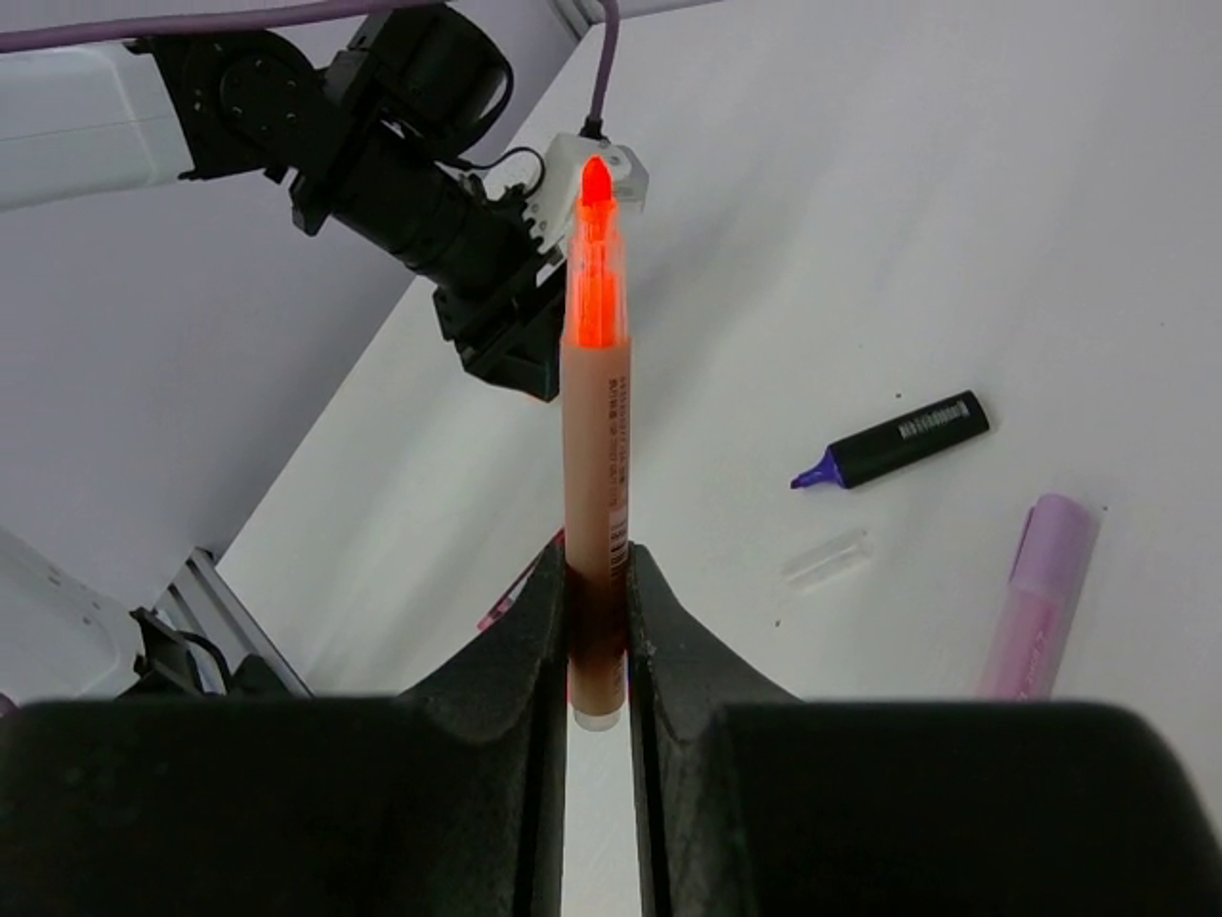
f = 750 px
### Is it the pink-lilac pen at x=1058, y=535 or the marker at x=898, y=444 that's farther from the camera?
The marker is further.

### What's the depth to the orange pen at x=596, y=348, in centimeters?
It's about 11.0 centimeters away.

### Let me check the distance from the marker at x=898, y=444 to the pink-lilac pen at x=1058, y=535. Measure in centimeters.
Roughly 8.5 centimeters.

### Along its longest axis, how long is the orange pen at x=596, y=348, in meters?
It's about 0.097 meters long.

